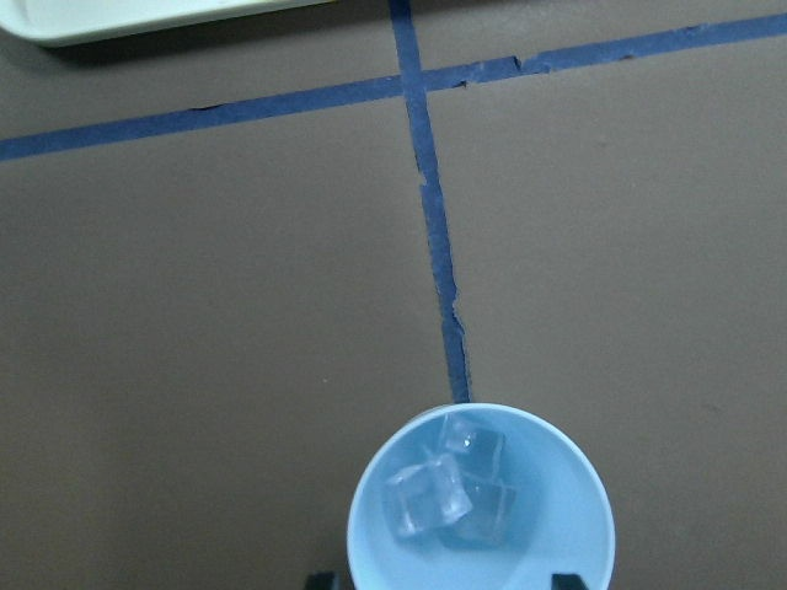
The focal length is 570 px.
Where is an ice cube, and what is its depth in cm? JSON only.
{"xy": [476, 445], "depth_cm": 23.4}
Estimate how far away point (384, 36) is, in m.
0.259
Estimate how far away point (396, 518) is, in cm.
22.9
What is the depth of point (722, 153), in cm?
25.3
